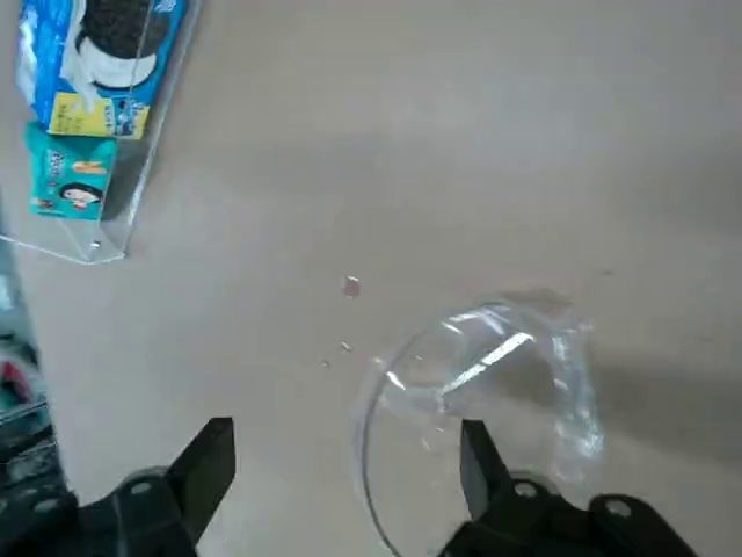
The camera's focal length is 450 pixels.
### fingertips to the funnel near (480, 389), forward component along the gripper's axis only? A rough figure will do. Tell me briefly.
8 centimetres from the fingertips.

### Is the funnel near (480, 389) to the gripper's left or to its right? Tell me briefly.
Hmm, right.

